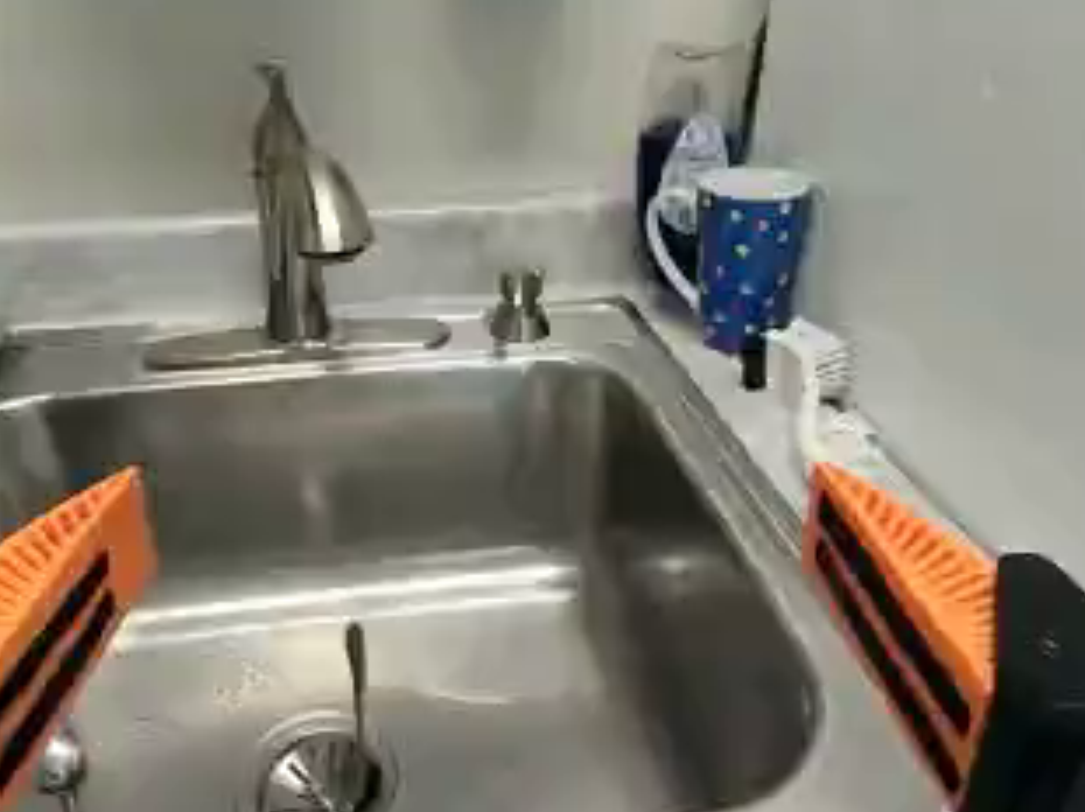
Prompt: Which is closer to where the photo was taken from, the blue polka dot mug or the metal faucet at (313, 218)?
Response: the metal faucet

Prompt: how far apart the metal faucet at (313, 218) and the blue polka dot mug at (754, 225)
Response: approx. 356 mm

